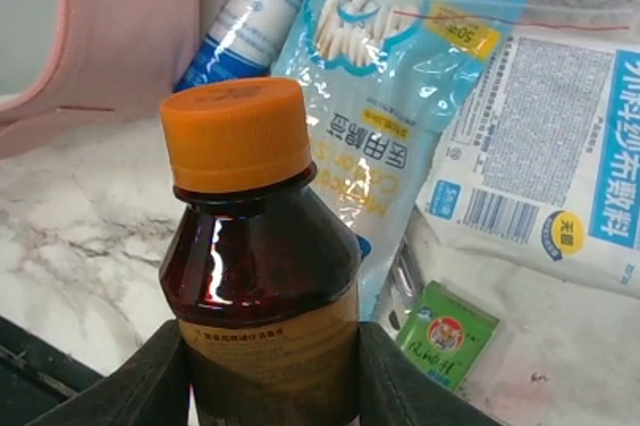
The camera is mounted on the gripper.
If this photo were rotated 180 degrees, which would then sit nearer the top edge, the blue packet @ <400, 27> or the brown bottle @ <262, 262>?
the brown bottle
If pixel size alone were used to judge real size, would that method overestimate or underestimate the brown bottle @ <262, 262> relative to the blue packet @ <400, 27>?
overestimate
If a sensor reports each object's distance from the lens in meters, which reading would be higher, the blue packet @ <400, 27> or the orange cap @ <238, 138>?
the blue packet
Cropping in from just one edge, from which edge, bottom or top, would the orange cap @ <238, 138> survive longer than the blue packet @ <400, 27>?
top
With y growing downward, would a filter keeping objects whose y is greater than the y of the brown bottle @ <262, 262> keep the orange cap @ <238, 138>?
no
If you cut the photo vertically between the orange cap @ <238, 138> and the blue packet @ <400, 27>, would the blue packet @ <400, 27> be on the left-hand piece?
no
